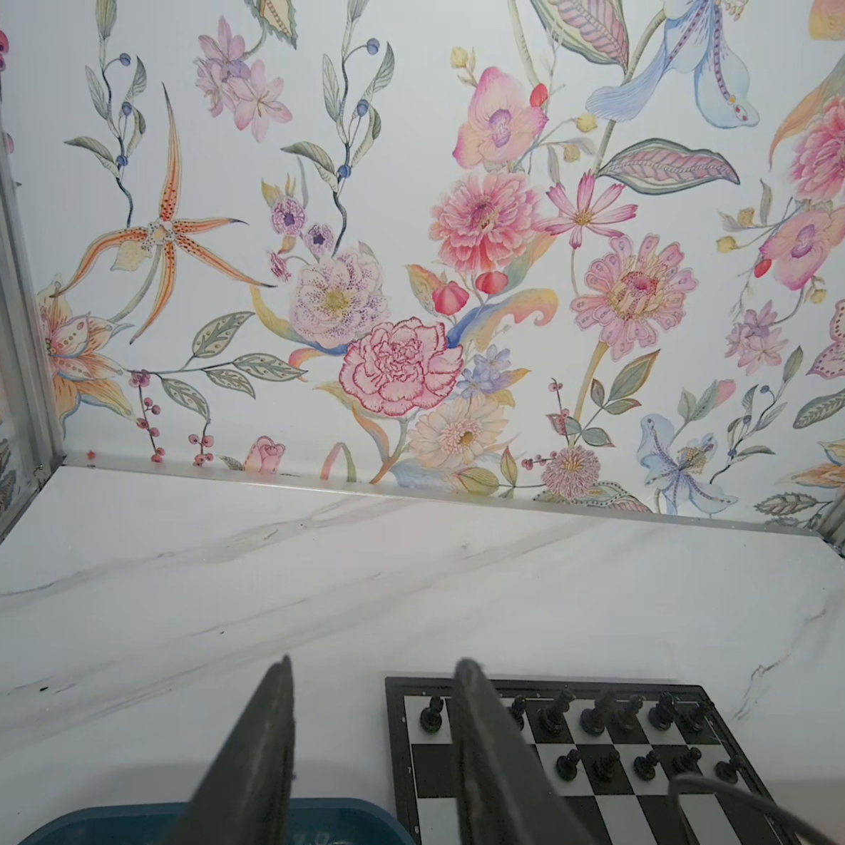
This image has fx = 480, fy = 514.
Before grasping the board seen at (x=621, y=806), what lateral and vertical alignment move is needed? Answer in a sentence.
=> To center the board on the tool axis, the gripper moves 193 millimeters to the right and 331 millimeters down.
Before grasping the blue tray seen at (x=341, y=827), what lateral and vertical alignment move is needed? Answer in a sentence.
=> To center the blue tray on the tool axis, the gripper moves 19 millimeters to the left and 270 millimeters down.
Before grasping the black pawn seen at (x=431, y=720), what lateral and vertical alignment move is needed? Answer in a sentence.
=> To center the black pawn seen at (x=431, y=720) on the tool axis, the gripper moves 50 millimeters to the right and 296 millimeters down.
At what distance from the camera does the blue tray appear? Answer in a sentence.
=> The range from the camera to the blue tray is 307 millimeters.
